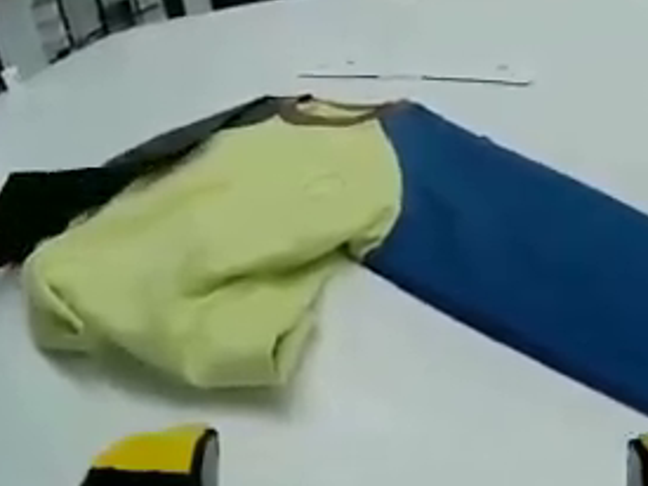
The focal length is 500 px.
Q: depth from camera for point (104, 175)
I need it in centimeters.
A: 42.1 centimeters
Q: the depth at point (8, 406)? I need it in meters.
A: 0.246 meters
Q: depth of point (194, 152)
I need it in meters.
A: 0.455 meters
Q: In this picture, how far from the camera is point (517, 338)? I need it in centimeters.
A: 20.2 centimeters
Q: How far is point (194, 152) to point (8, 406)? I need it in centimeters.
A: 28.7 centimeters
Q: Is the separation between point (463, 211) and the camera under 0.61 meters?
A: yes
